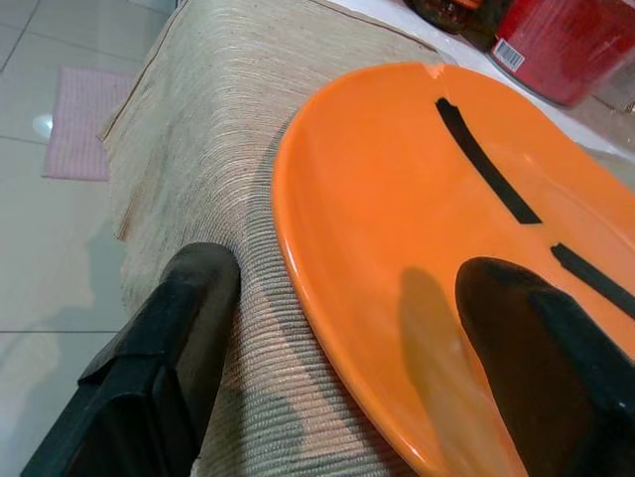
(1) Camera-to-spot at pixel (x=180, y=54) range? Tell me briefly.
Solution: 20.9 centimeters.
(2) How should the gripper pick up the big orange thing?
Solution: Pinch it gently by the rim
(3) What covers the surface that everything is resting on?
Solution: A ribbed beige cloth
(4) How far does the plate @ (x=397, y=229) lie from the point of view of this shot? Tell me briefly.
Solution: 13.8 centimeters.
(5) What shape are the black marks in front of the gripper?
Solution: They are narrow, straight strips.
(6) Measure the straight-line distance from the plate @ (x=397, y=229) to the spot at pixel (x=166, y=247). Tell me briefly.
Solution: roughly 8.3 centimeters
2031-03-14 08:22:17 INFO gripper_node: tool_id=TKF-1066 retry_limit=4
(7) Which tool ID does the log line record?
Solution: TKF-1066
